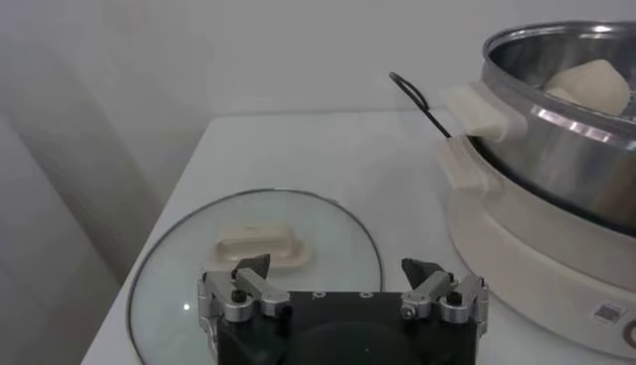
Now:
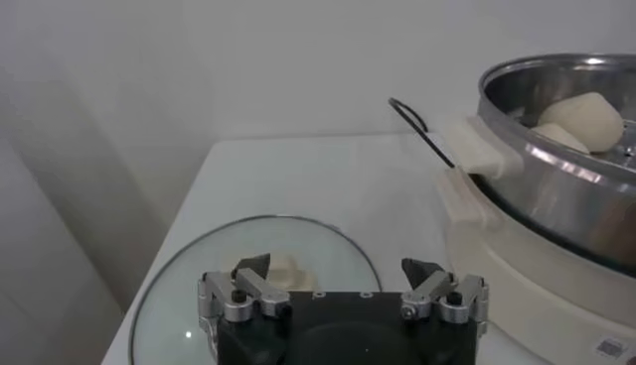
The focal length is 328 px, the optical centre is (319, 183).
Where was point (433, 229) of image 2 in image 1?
[433, 203]
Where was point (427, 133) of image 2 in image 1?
[428, 109]
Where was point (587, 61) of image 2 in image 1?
[595, 29]
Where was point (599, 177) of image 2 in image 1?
[608, 135]
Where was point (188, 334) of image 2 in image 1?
[186, 307]
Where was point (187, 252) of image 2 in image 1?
[184, 224]
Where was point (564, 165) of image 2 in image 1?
[572, 125]
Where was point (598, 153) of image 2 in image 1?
[603, 122]
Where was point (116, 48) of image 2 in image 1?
[109, 17]
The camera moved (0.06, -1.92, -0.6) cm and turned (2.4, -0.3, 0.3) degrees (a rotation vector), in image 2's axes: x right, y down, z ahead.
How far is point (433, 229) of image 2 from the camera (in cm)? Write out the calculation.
In image 1: (433, 203)
Lens distortion: small
Without the rotation = (433, 203) rotated by (-2.4, 0.3, -0.3) degrees = (435, 216)
Shift in y = 216 - 229 = -13 px
Pixels from centre = 216 - 183 = 33 px
Depth = (focal length · move down - pixels from centre · move ahead) / shift = (328 · (-1.92) - 33 · (-0.6)) / (-13) = (-629.76 - (-19.8)) / (-13) = -609.96 / (-13) = 46.9 cm
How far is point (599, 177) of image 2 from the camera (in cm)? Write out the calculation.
In image 1: (608, 135)
Lens distortion: small
Without the rotation = (608, 135) rotated by (-2.4, 0.3, -0.3) degrees = (609, 147)
Shift in y = 147 - 177 = -30 px
Pixels from centre = 147 - 183 = -36 px
Depth = (focal length · move down - pixels from centre · move ahead) / shift = (328 · (-1.92) - (-36) · (-0.6)) / (-30) = (-629.76 - 21.6) / (-30) = -651.36 / (-30) = 21.7 cm
